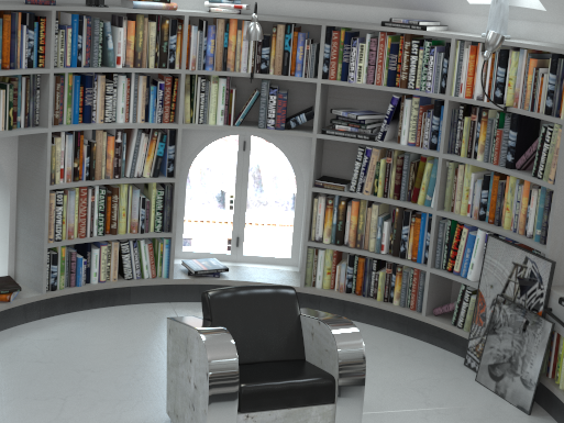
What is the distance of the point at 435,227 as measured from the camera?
6456mm

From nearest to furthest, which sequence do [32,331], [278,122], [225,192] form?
[32,331]
[278,122]
[225,192]

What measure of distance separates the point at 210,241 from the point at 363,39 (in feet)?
86.2

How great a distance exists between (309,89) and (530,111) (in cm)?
175

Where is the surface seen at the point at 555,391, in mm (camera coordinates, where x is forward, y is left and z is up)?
(5628, -1541, -1011)

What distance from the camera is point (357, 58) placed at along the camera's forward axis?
6525 mm

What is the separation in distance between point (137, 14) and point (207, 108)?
82cm

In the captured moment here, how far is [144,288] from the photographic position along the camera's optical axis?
22.5 ft

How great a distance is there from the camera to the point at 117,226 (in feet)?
21.9

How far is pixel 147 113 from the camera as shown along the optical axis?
663 cm

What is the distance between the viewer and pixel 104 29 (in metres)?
6.28

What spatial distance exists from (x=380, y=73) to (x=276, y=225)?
27028 millimetres

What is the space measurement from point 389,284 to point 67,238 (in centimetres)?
221

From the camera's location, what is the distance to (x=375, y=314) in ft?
22.4

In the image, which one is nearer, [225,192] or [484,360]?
[484,360]

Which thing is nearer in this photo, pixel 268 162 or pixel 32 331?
pixel 32 331

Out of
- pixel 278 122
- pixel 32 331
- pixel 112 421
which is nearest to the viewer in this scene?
pixel 112 421

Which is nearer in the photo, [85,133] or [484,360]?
[484,360]

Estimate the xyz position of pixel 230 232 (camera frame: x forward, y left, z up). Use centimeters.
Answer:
(3288, 174, -69)

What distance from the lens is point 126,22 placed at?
6.35 metres

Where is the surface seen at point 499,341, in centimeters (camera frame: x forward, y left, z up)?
(592, -130, -77)

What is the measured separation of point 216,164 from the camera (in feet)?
106

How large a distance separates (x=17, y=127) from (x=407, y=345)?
290 cm
